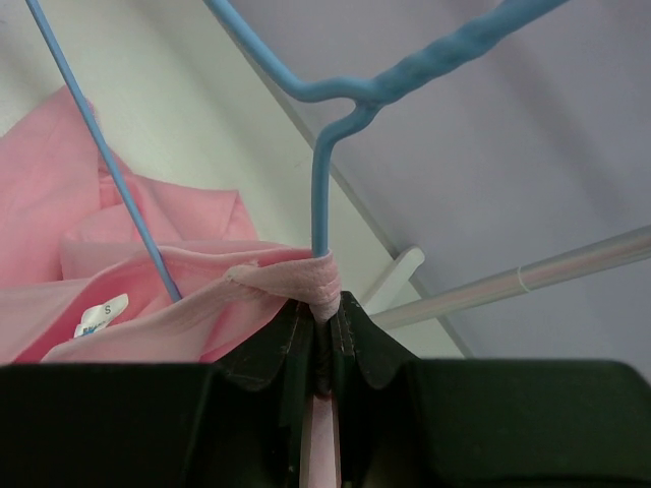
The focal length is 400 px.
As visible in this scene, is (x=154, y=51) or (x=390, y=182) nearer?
(x=154, y=51)

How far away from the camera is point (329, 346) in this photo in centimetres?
11.0

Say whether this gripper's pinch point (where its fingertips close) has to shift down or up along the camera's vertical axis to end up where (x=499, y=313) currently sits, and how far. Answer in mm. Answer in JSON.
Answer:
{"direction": "down", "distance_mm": 92}

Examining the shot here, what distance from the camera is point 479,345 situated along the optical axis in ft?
2.255

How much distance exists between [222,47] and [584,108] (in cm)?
45.4

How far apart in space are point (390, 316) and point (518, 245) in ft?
0.721

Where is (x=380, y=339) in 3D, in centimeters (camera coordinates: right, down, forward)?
(1.4, 2.2, 9.3)

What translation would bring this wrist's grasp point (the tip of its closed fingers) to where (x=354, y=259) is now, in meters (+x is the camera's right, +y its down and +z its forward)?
(0.047, 0.004, 0.433)

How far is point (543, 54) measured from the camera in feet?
1.353

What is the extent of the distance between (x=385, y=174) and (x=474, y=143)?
0.138m

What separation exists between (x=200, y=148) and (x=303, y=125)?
0.181 metres

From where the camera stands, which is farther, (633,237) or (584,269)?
(584,269)

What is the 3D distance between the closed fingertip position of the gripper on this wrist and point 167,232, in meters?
0.302

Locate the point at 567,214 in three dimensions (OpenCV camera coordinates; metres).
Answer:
(0.302, -0.035, 0.490)

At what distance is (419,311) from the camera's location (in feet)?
1.424

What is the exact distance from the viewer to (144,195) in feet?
1.325

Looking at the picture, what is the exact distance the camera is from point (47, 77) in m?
0.400

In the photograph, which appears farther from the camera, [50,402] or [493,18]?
[493,18]

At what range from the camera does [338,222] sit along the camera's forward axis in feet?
1.920

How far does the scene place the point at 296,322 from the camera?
0.346ft

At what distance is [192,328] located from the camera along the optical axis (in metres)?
0.154

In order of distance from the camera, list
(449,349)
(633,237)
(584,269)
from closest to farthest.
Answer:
(633,237) < (584,269) < (449,349)

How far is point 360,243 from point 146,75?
35.5 cm

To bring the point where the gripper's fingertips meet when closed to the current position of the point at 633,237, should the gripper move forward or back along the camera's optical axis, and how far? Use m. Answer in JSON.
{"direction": "forward", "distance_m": 0.127}

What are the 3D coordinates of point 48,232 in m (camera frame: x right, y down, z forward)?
(-0.240, -0.009, 0.347)

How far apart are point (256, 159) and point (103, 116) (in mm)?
183

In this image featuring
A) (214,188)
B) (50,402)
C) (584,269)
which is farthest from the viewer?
(214,188)
